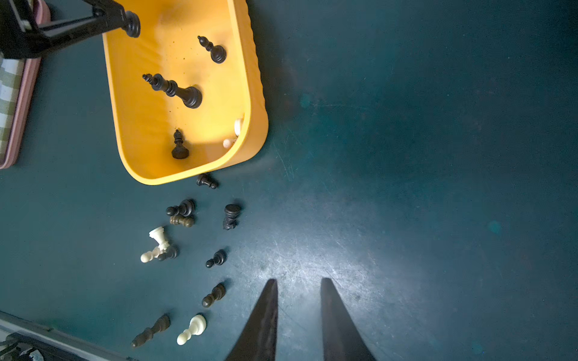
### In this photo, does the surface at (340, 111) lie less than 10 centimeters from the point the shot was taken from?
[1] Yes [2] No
2

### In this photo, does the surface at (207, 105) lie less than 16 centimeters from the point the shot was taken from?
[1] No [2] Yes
1

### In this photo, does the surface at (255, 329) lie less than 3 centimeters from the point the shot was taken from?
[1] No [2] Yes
1

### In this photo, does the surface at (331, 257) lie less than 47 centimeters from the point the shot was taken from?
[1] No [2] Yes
2

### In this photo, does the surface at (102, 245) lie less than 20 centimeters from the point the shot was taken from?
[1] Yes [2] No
2

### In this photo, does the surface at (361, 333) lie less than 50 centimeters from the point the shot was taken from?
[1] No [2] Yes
2

